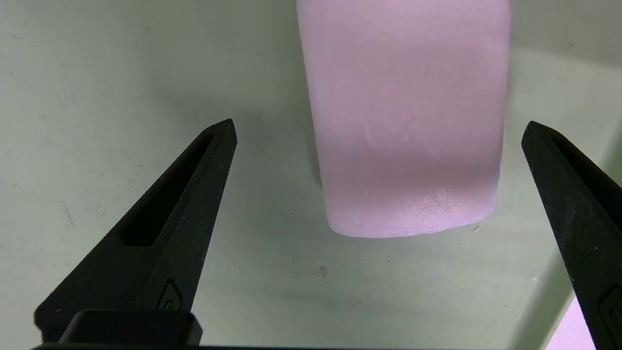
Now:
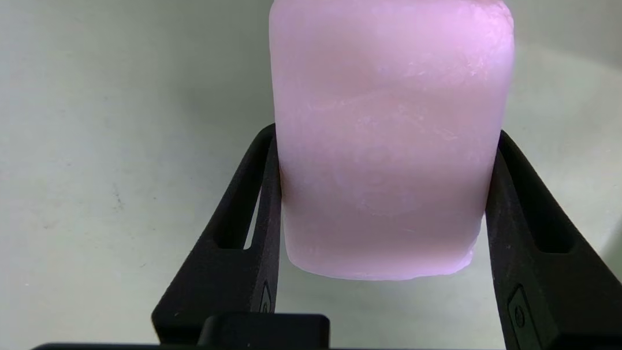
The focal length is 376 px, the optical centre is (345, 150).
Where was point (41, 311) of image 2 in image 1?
[8, 329]
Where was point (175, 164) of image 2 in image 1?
[119, 178]
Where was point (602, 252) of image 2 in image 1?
hidden
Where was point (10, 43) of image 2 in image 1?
out of view
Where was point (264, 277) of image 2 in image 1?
on the gripper
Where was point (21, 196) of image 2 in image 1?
out of view
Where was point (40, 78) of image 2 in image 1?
out of view
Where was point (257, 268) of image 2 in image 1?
on the gripper
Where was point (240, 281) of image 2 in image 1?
on the gripper
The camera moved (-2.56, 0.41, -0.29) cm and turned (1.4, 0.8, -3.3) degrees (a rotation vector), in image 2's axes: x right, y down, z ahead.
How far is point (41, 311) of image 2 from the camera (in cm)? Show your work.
In image 1: (8, 329)
Lens distortion: small
Corrected for the turn = (8, 329) rotated by (-1.4, -0.8, 3.3) degrees = (-16, 322)
Disparity in x = -16 - 41 = -57 px
Pixels from centre = -16 - 345 = -361 px
Depth = (focal length * move right - pixels from centre * move ahead) / disparity = (376 * (-2.56) - (-361) * (-0.29)) / (-57) = (-962.56 - 104.69) / (-57) = -1067.25 / (-57) = 18.7 cm
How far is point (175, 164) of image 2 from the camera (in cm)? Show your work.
In image 1: (119, 178)
Lens distortion: small
Corrected for the turn = (119, 178) rotated by (-1.4, -0.8, 3.3) degrees = (110, 174)
Disparity in x = 110 - 175 = -65 px
Pixels from centre = 110 - 345 = -235 px
Depth = (focal length * move right - pixels from centre * move ahead) / disparity = (376 * (-2.56) - (-235) * (-0.29)) / (-65) = (-962.56 - 68.15) / (-65) = -1030.71 / (-65) = 15.9 cm
